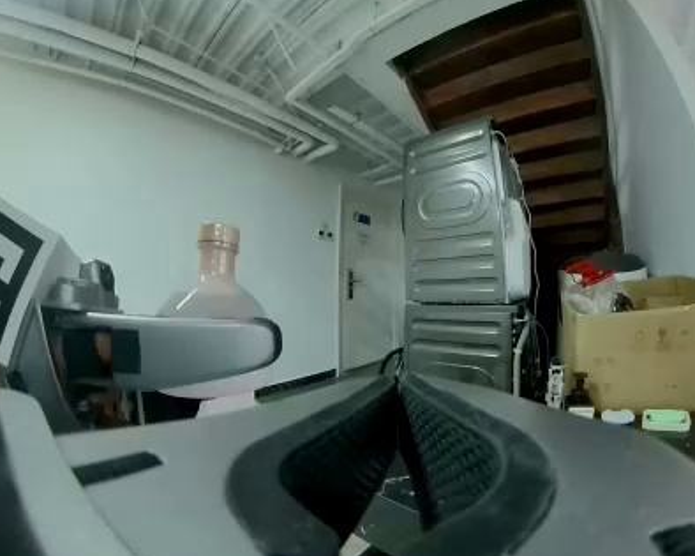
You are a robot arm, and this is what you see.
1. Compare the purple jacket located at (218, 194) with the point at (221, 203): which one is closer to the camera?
not visible
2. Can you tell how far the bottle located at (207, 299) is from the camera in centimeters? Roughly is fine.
15 cm
